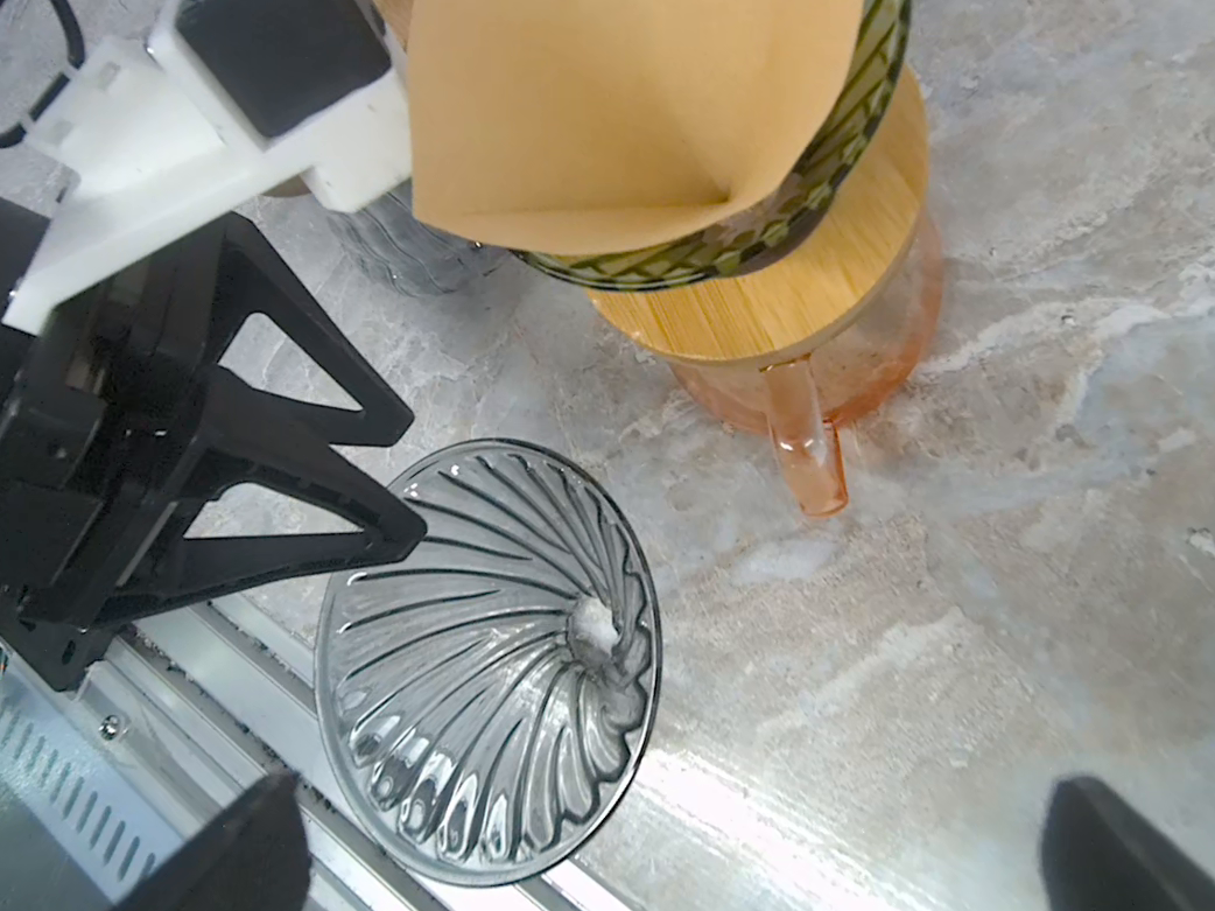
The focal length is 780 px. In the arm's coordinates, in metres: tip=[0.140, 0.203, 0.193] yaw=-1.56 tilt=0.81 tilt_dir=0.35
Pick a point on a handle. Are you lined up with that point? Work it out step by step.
Handle: at (794, 428)
Spot straight below the gripper: (855, 689)
Offset right in the image ≈ -0.003 m
Offset up in the image ≈ 0.068 m
Image right, in the arm's axes = (cos(yaw), sin(yaw)) = (cos(-1.56), sin(-1.56)) = (0.011, -1.000)
Image up, in the arm's axes = (-sin(yaw), cos(yaw)) = (1.000, 0.011)
Move = offset right × image right + offset up × image up = -0.003 × (0.011, -1.000) + 0.068 × (1.000, 0.011) = (0.068, 0.004) m
Target = tip + move = (0.140, 0.203) + (0.068, 0.004) = (0.208, 0.207) m
Length of the move = √(0.068² + 0.004²) = 0.068 m
Lined up (within 0.02 m)? 0.068 ≥ 0.02, so no
